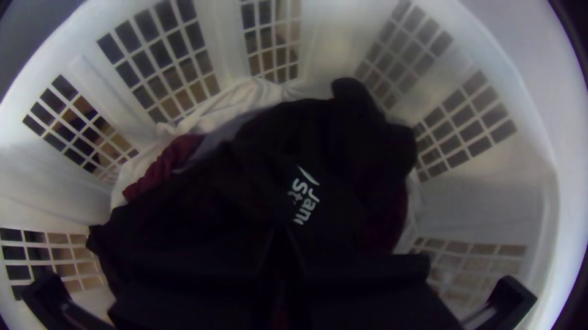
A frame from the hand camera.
Estimate how far from the lens the spot at pixel (103, 202) is. Give it in centimeters. Answer: 22.6
Not the pixel distance, the real one: how far is the spot at pixel (103, 202) from the spot at pixel (399, 68), in centimeters? Answer: 45.0
Is it the spot at pixel (148, 173) or the spot at pixel (264, 62) that's closer to the camera? Answer: spot at pixel (148, 173)
What is the direct line distance between the spot at pixel (264, 62) and the spot at pixel (182, 154), in centimeters? Answer: 16.5
